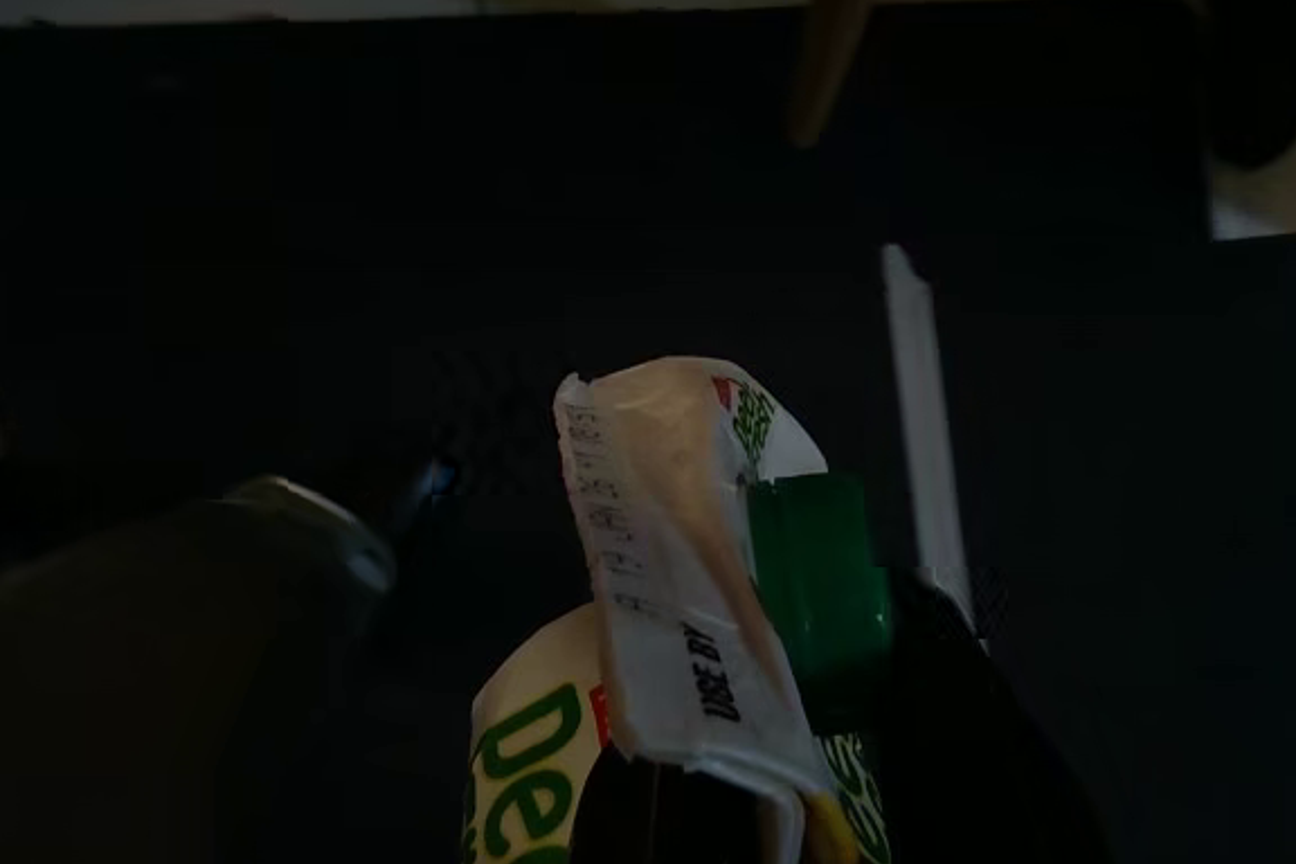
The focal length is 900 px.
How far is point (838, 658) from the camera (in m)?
0.079
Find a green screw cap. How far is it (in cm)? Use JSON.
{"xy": [822, 583], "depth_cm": 8.2}
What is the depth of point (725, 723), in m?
0.066
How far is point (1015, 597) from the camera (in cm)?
73.4
